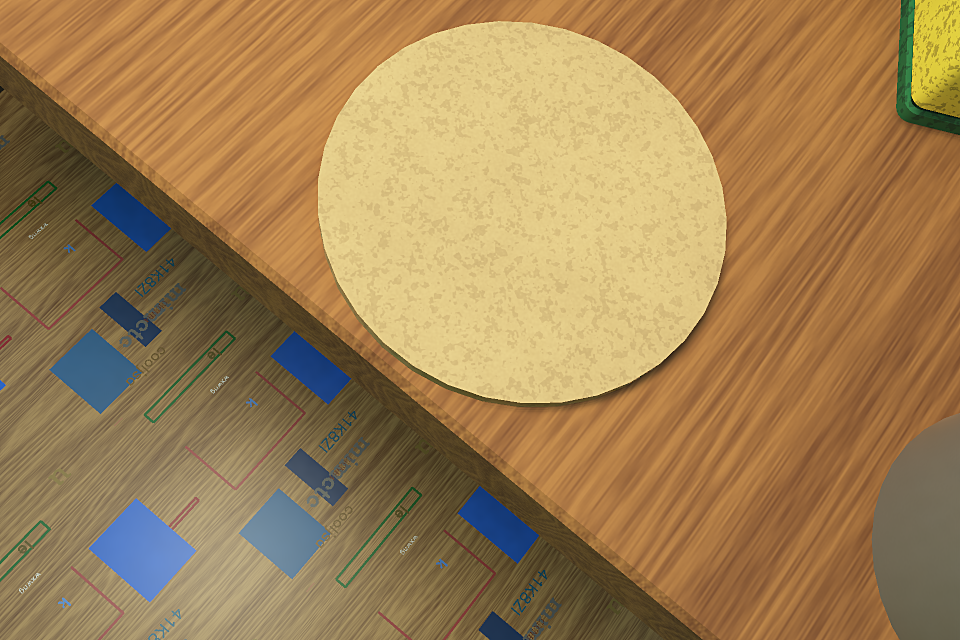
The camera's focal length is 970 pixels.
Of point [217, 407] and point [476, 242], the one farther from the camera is point [217, 407].
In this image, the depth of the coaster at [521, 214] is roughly 22 centimeters.
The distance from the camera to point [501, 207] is 22 centimeters.
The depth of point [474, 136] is 23 centimeters.
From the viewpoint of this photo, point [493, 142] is 23 centimeters away.
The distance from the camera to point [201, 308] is 94 centimeters.
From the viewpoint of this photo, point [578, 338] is 22 centimeters away.
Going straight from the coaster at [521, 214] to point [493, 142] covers 2 centimeters.
